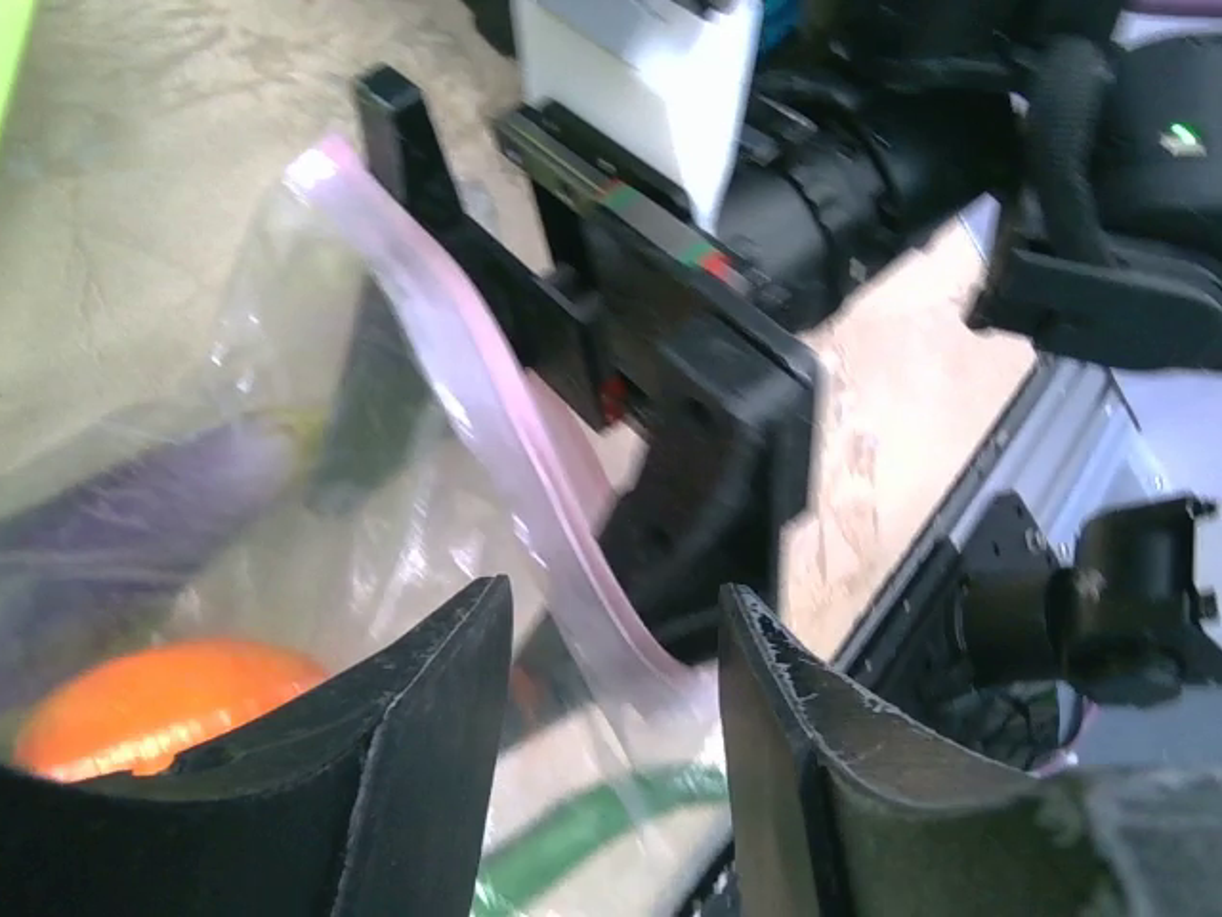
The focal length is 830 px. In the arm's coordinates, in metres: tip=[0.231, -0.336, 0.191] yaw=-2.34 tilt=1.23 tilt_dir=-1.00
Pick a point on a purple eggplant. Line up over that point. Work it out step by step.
Purple eggplant: at (50, 591)
Going straight down, the gripper lands at: (357, 664)
Offset right in the image ≈ -0.093 m
Offset up in the image ≈ 0.017 m
Image right, in the arm's axes = (cos(yaw), sin(yaw)) = (cos(-2.34), sin(-2.34)) = (-0.696, -0.718)
Image up, in the arm's axes = (-sin(yaw), cos(yaw)) = (0.718, -0.696)
Move = offset right × image right + offset up × image up = -0.093 × (-0.696, -0.718) + 0.017 × (0.718, -0.696) = (0.077, 0.055) m
Goal = tip + move = (0.231, -0.336) + (0.077, 0.055) = (0.308, -0.281) m
Length of the move = √(0.077² + 0.055²) = 0.095 m
Lined up already (within 0.02 m)? 0.095 ≥ 0.02, so no
